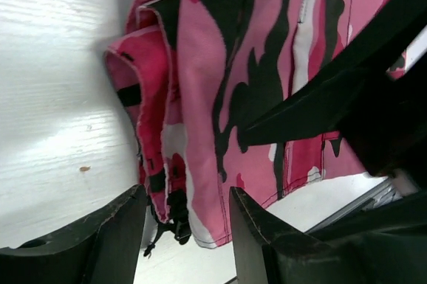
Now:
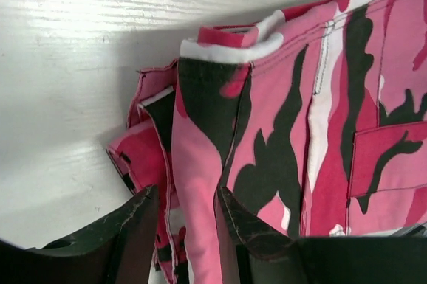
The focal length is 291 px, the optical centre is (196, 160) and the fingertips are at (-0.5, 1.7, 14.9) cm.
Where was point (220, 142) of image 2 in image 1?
[227, 33]
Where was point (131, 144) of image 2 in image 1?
[134, 43]
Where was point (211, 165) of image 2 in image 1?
[217, 60]
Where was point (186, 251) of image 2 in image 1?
[185, 165]
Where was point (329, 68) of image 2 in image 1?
[312, 0]
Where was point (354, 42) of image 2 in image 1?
out of view
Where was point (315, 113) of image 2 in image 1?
[299, 43]
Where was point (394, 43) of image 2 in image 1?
out of view
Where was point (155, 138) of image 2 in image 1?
[159, 37]
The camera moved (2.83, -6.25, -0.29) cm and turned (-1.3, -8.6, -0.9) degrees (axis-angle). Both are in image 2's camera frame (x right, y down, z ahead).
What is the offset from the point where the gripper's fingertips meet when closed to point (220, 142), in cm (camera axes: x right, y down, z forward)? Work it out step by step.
Match in image 1: (227, 33)
Lens distortion: small
With the camera's turn undone = (227, 33) rotated by (1.3, 8.6, 0.9) degrees = (275, 22)
Shift in y = 22 - 142 = -120 px
Pixels from centre = 22 - 160 = -138 px
Depth = (focal length * move down - pixels from centre * move ahead) / shift = (291 * (-6.25) - (-138) * (-0.29)) / (-120) = (-1818.75 - 40.02) / (-120) = -1858.77 / (-120) = 15.5 cm
Right of the camera = (x - centre x) * depth / focal length = (220 - 196) * 15.5 / 291 = 1.3 cm
Down from the camera = (y - centre y) * depth / focal length = (142 - 160) * 15.5 / 291 = -1.0 cm
From the fingertips = (right, down, depth) - fingertips = (1.3, -1.0, 15.5) - (-0.5, 1.7, 14.9) = (1.8, -2.7, 0.6) cm
Would closing now pinch that exact spot? no
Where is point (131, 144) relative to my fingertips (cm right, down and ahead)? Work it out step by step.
Match in image 1: (134, 43)
Lens distortion: small
With the camera's turn undone = (134, 43) rotated by (1.3, 8.6, 0.9) degrees = (180, 37)
Shift in y = 37 - 144 = -107 px
Pixels from centre = 37 - 160 = -123 px
Depth = (focal length * move down - pixels from centre * move ahead) / shift = (291 * (-6.25) - (-123) * (-0.29)) / (-107) = (-1818.75 - 35.67) / (-107) = -1854.42 / (-107) = 17.3 cm
Right of the camera = (x - centre x) * depth / focal length = (131 - 196) * 17.3 / 291 = -3.9 cm
Down from the camera = (y - centre y) * depth / focal length = (144 - 160) * 17.3 / 291 = -1.0 cm
From the fingertips = (right, down, depth) - fingertips = (-3.9, -1.0, 17.3) - (-0.5, 1.7, 14.9) = (-3.4, -2.7, 2.4) cm
Would closing now pinch that exact spot? no
